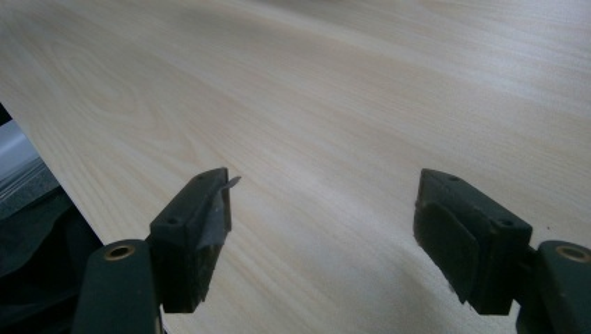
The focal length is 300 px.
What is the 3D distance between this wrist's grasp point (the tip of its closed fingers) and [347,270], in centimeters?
4.2

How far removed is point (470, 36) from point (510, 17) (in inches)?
1.22

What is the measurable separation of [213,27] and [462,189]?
247mm

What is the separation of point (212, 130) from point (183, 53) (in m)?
0.10

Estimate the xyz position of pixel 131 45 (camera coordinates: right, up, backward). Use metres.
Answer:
(-0.145, 0.109, -0.268)

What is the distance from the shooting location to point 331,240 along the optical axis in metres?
0.14

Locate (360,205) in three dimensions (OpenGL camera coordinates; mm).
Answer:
(31, -18, -142)

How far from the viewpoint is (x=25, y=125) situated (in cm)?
23.0

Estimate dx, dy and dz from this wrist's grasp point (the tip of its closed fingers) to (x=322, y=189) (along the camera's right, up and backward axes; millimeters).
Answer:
(5, -5, -38)

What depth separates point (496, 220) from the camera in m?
0.06

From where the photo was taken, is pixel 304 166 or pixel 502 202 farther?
pixel 304 166

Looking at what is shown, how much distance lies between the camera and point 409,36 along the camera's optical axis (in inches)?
7.96

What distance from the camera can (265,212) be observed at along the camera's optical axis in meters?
0.15

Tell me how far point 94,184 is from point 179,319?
4.16 inches

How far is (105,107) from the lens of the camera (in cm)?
22.5

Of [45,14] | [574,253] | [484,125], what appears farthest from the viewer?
[45,14]

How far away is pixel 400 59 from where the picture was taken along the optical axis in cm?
19.2

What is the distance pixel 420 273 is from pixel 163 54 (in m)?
0.24

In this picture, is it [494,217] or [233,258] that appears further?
[233,258]

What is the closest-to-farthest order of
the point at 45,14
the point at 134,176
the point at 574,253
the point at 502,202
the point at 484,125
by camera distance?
the point at 574,253
the point at 502,202
the point at 484,125
the point at 134,176
the point at 45,14

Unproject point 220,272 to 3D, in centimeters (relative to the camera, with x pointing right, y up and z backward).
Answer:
(-3.3, -4.8, -13.7)

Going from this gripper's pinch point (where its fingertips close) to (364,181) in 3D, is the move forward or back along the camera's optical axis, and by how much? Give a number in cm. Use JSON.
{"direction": "forward", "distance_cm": 3.6}

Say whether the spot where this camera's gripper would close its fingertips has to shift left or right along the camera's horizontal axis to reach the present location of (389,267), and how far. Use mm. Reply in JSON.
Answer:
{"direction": "right", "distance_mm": 30}

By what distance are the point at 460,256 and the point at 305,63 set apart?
16.6cm

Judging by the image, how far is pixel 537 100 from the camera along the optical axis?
0.506ft

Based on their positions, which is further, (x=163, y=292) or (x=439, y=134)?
(x=439, y=134)

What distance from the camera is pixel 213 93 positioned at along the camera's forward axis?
20.8 cm
